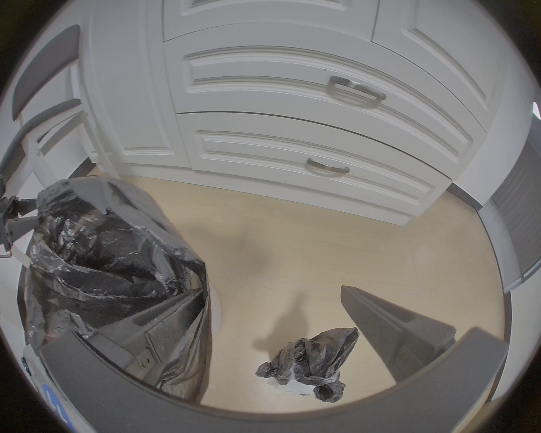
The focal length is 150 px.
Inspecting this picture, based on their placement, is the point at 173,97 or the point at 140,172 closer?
the point at 173,97

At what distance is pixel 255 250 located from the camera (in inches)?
14.79

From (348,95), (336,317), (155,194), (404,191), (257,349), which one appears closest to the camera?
(348,95)

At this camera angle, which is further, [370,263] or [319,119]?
[370,263]

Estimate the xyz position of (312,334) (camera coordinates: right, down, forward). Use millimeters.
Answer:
(94, 258, 262)

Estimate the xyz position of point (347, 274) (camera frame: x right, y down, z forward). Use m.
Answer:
(0.207, 0.154, 0.347)

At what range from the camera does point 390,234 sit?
433 millimetres

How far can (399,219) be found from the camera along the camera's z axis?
0.428 m

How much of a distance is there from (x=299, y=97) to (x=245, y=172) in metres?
0.238

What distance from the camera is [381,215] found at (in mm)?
434

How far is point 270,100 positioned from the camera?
24.0 cm

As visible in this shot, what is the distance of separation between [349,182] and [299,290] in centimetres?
30.5

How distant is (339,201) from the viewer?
1.416 ft

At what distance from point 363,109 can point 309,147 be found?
14.0 centimetres

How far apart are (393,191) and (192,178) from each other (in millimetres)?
644

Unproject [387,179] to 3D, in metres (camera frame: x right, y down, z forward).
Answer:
(0.309, -0.099, 0.318)

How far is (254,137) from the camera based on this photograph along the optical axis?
316 millimetres

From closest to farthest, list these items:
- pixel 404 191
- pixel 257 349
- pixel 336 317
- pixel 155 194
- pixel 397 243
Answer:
pixel 257 349, pixel 336 317, pixel 404 191, pixel 397 243, pixel 155 194

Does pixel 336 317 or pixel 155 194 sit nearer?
pixel 336 317

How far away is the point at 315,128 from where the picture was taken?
0.270 meters

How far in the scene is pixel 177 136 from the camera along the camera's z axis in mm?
333

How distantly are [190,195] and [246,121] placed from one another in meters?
0.319

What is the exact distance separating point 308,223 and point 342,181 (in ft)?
0.511
